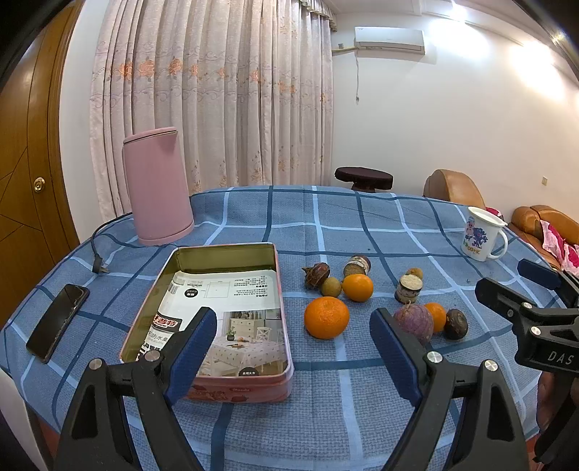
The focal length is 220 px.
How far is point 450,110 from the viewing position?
1.67 meters

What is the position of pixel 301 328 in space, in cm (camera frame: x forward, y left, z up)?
(23.6, -1.1, -8.7)

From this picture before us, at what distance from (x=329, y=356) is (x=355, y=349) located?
30 millimetres

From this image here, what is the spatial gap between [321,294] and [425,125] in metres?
2.66

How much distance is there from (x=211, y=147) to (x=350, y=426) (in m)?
1.38

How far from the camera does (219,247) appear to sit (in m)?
0.30

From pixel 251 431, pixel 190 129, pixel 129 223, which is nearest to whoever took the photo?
pixel 251 431

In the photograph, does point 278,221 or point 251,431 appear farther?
point 278,221

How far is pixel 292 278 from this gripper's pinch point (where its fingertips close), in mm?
185

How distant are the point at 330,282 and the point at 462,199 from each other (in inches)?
54.72

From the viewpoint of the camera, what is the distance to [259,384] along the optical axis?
141mm

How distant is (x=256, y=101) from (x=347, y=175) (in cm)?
115.3

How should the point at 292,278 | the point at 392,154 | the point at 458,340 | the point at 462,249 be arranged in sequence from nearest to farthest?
1. the point at 458,340
2. the point at 292,278
3. the point at 462,249
4. the point at 392,154

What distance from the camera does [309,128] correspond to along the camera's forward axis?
2023 millimetres

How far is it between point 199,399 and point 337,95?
9.498 ft

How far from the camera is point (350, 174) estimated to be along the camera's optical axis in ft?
6.63

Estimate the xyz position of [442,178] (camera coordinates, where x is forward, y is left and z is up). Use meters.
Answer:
(1.285, -1.089, 0.519)

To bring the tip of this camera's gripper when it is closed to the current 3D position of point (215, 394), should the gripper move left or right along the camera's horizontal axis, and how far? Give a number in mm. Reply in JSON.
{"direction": "left", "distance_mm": 62}

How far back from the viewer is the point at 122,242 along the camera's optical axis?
38.4 cm

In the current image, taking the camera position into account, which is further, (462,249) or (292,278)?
(462,249)

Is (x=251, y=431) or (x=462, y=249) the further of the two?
(x=462, y=249)

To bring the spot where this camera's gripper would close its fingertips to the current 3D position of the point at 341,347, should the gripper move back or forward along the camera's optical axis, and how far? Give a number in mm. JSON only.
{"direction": "forward", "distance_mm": 80}

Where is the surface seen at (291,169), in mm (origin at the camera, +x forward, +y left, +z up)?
(1954, 2, 736)

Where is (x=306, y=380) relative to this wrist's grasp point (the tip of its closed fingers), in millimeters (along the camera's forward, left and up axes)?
(49, -14, -85)

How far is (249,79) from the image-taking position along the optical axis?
1.14 meters

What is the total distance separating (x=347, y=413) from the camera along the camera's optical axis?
14.6 cm

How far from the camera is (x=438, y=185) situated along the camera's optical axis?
4.474ft
